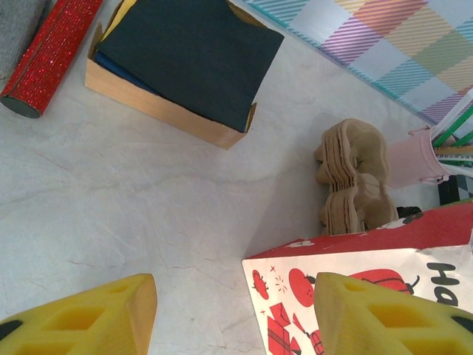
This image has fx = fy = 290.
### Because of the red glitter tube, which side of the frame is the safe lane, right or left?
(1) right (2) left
(1) right

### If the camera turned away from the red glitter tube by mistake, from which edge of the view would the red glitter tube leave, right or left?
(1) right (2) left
(2) left

